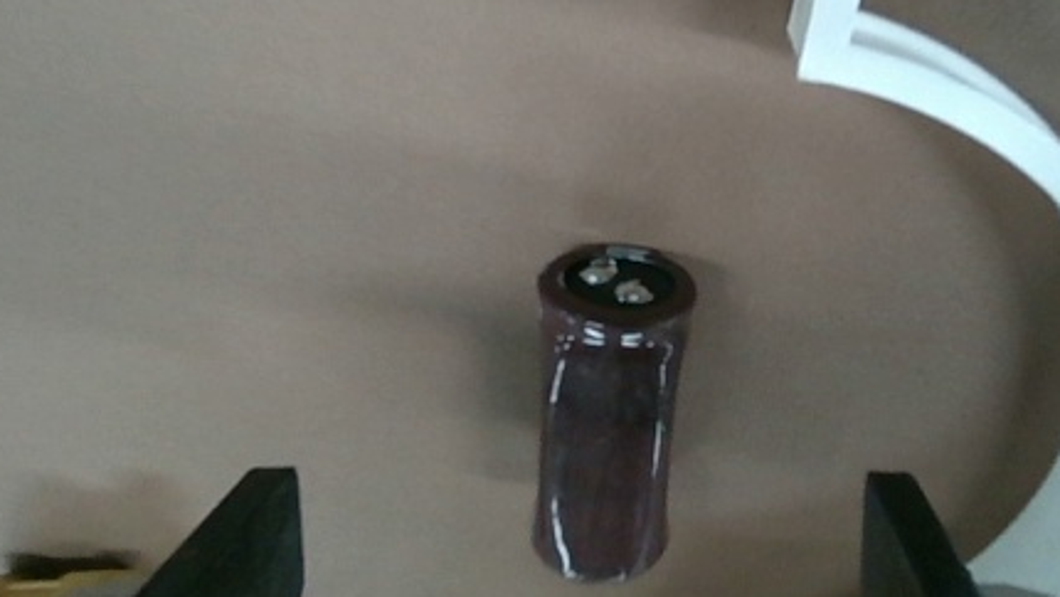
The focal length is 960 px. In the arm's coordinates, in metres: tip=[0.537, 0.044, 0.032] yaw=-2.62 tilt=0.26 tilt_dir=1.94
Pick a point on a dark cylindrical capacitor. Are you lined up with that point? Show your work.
Dark cylindrical capacitor: at (610, 413)
Going straight down, the gripper lands at: (589, 463)
Offset right in the picture ≈ 0.004 m
Offset up in the picture ≈ 0.011 m
Picture right, in the arm's axes = (cos(yaw), sin(yaw)) = (cos(-2.62), sin(-2.62)) = (-0.867, -0.498)
Picture up, in the arm's axes = (-sin(yaw), cos(yaw)) = (0.498, -0.867)
Move = offset right × picture right + offset up × picture up = 0.004 × (-0.867, -0.498) + 0.011 × (0.498, -0.867) = (0.002, -0.012) m
Target = tip + move = (0.537, 0.044) + (0.002, -0.012) = (0.539, 0.032) m
Distance to move = √(0.002² + (-0.012)²) = 0.012 m
Lined up (within 0.02 m)? 0.012 < 0.02, so yes
